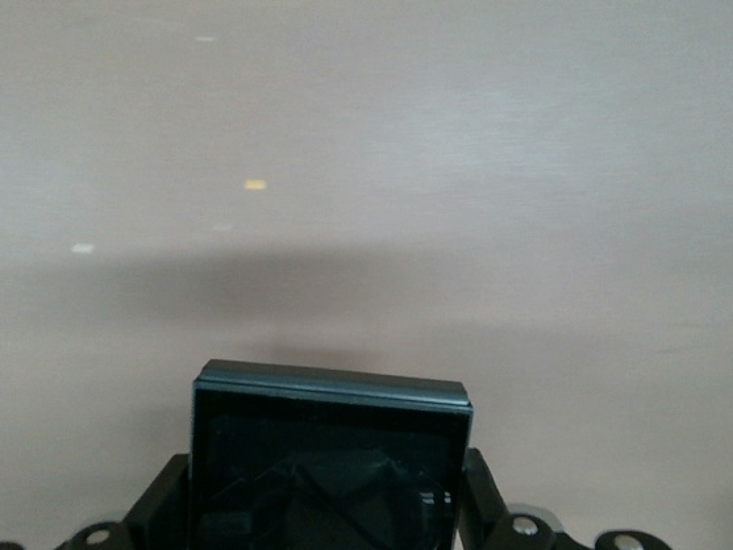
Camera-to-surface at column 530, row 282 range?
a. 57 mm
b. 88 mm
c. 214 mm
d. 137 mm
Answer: c
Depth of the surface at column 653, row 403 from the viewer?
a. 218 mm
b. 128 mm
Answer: a
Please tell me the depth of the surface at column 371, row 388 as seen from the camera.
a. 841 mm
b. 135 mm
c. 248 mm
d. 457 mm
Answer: b
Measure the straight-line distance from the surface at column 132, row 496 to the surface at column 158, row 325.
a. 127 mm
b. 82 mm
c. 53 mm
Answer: b
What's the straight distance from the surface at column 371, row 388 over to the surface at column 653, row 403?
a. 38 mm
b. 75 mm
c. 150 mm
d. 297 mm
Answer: c
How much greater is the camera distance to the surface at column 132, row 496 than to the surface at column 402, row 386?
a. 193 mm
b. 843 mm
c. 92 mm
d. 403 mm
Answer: c
